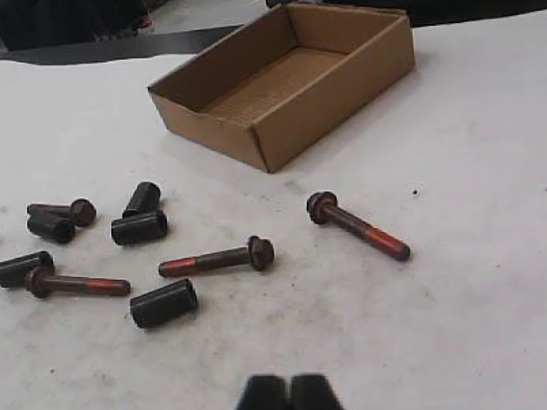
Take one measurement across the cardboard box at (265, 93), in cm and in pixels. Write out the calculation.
Actual size ≈ 17.8 cm
Edge pixels: (194, 140), (393, 11)
Size in the image = √((393 − 194)² + (140 − 11)²) = 237 px
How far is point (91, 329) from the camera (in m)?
0.380
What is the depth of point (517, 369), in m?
0.281
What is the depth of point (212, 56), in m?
0.564
